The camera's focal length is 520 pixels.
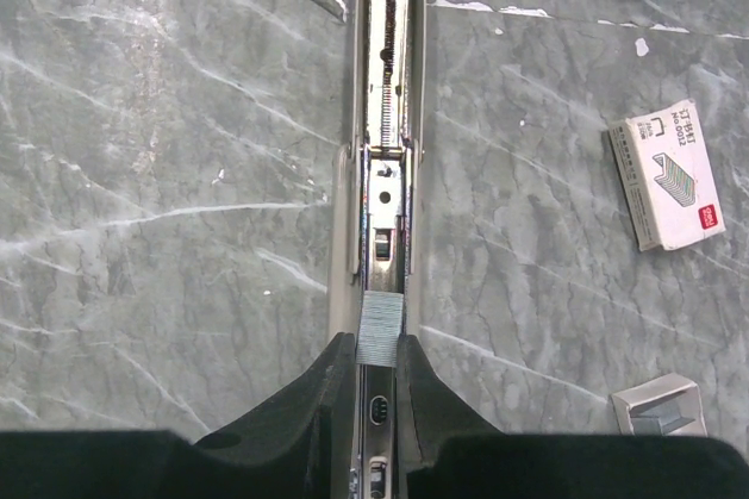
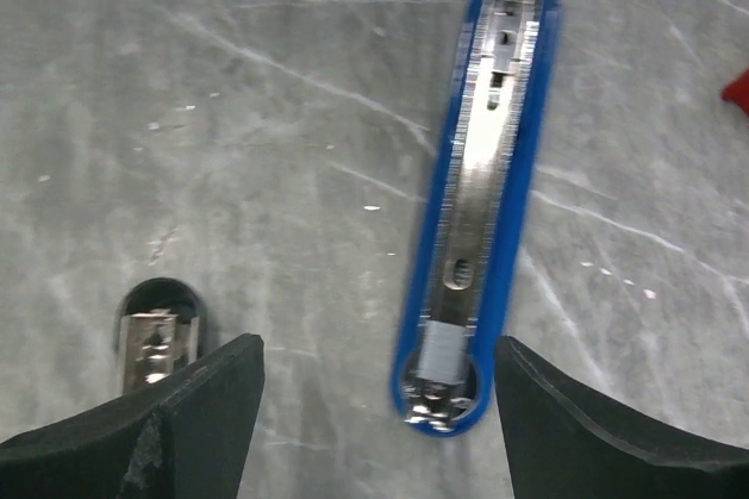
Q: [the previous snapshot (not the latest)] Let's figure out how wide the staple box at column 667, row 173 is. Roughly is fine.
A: Probably around 3cm.
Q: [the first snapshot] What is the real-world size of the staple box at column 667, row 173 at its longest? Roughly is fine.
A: My estimate is 5cm.
